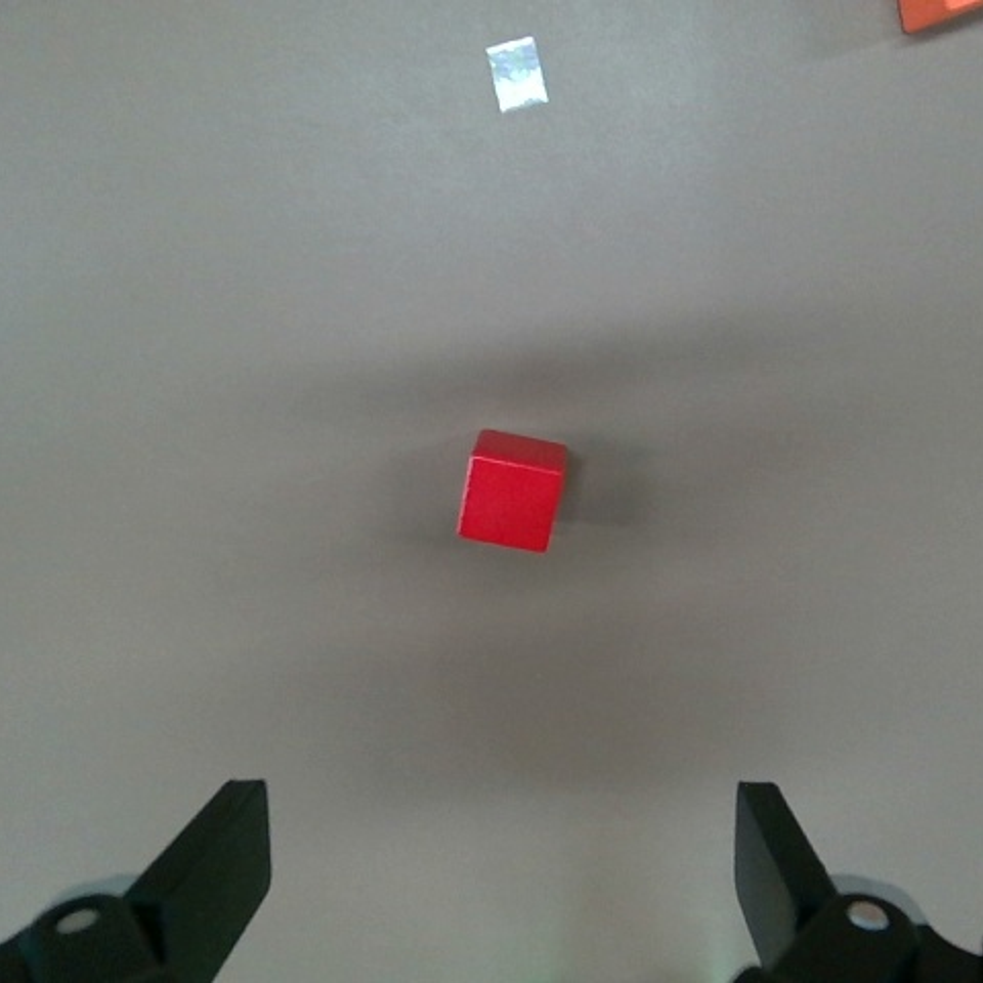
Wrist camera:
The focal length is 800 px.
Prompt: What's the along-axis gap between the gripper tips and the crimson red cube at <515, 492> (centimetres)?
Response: Still 25.3 cm.

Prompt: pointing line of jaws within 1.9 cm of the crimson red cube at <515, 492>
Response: Nope.

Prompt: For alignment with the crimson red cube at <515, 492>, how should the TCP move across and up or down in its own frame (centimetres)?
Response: It's 1.1 cm to the left and 4.4 cm up in the gripper's frame.

